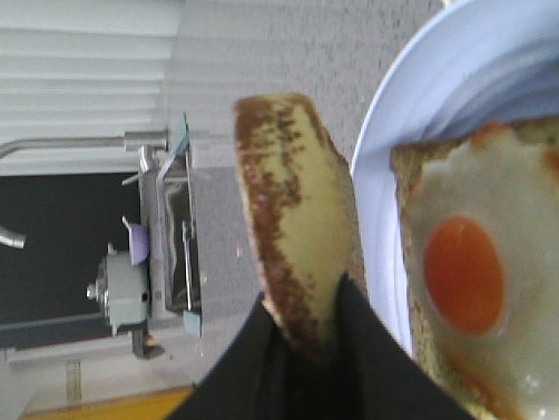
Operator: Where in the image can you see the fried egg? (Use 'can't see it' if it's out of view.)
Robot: (527,294)
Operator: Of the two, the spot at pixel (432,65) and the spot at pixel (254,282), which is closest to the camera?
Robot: The closer one is the spot at pixel (432,65).
